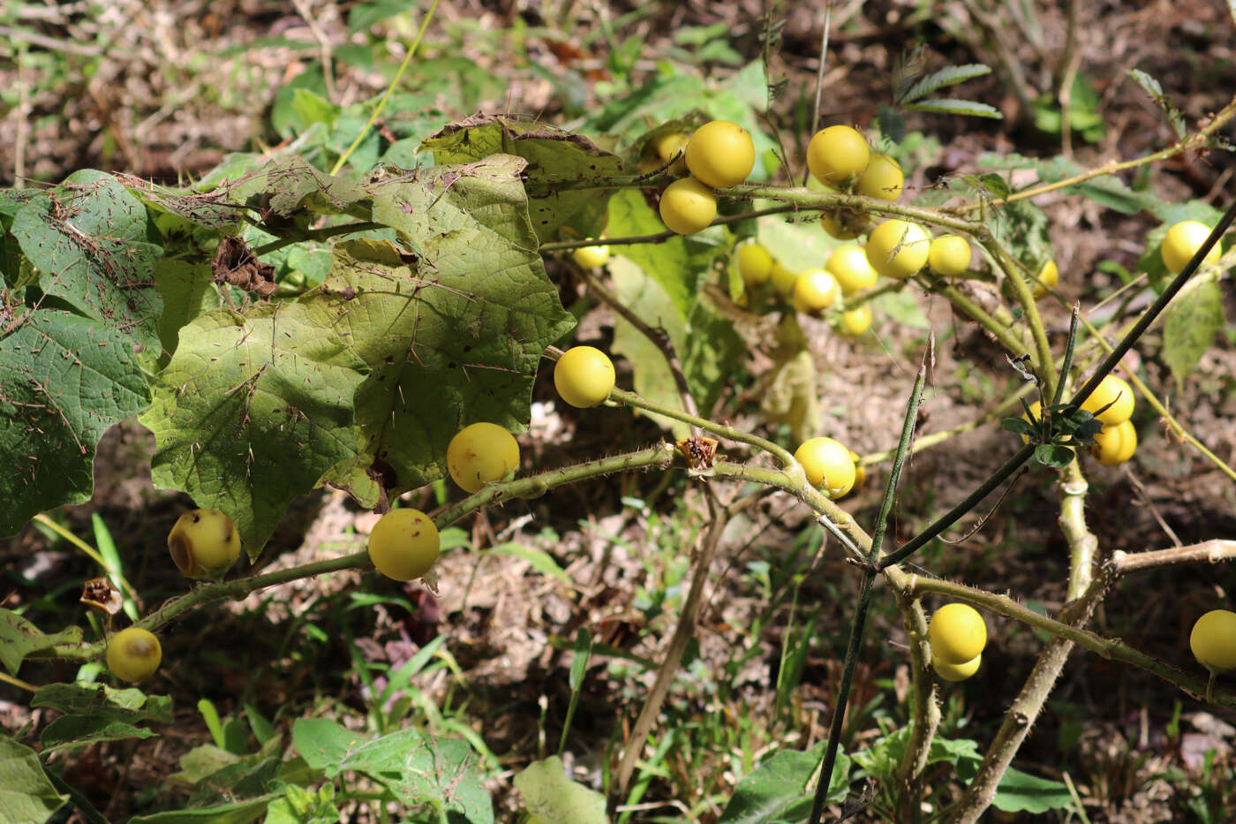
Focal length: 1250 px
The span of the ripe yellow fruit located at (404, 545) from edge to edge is 2.5 cm.
